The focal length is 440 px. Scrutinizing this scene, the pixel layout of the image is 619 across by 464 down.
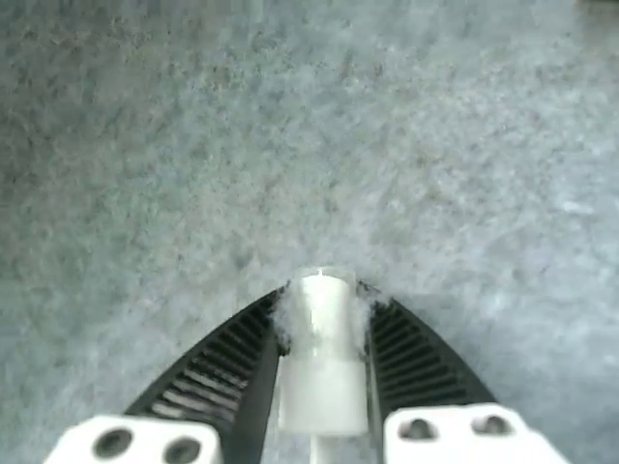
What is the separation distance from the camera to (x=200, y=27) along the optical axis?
0.141 m

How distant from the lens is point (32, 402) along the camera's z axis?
0.154 m

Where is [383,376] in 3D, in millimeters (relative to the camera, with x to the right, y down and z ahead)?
(16, 31, 92)

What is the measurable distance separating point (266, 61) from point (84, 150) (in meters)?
0.071

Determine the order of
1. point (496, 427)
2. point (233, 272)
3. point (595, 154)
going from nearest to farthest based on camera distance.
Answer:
point (496, 427), point (595, 154), point (233, 272)

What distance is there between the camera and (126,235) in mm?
146

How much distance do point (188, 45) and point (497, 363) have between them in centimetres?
13.2

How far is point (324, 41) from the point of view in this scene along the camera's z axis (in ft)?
0.425

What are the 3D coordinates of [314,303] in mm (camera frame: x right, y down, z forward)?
(1, 19, 115)

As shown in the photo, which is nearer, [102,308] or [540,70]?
[540,70]

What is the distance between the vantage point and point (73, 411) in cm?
14.9

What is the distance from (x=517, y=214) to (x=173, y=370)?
0.092m

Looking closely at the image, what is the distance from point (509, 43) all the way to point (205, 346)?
10.9 centimetres

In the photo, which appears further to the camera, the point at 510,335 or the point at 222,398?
the point at 510,335

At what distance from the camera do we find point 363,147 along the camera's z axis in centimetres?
12.5

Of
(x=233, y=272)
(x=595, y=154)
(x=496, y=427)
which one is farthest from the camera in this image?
(x=233, y=272)

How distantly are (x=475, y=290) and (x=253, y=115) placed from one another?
8.2 centimetres

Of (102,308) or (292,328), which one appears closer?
(292,328)

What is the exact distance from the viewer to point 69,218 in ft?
0.502

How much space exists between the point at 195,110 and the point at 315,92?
0.040 m

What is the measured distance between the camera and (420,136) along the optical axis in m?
0.121

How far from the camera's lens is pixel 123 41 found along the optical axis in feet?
0.491

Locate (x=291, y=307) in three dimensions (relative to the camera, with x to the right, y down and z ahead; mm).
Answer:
(-5, 21, 118)
